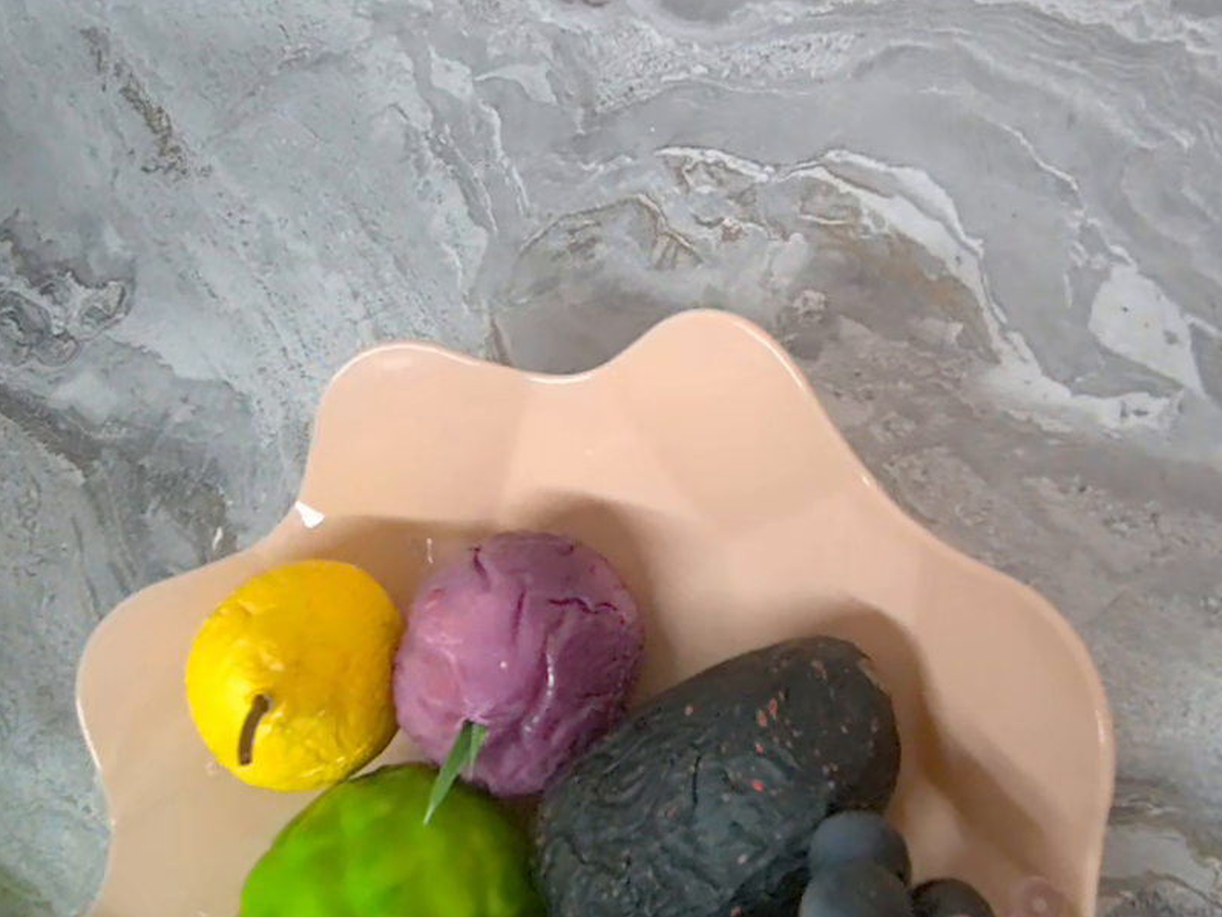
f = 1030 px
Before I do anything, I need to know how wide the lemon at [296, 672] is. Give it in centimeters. Width-wise, the lemon at [296, 672] comes in at 4.4 cm.
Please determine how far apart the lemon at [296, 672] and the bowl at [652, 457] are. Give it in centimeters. In the real scene, the lemon at [296, 672] and the bowl at [652, 457] are separated by 9.2 cm, point to point.
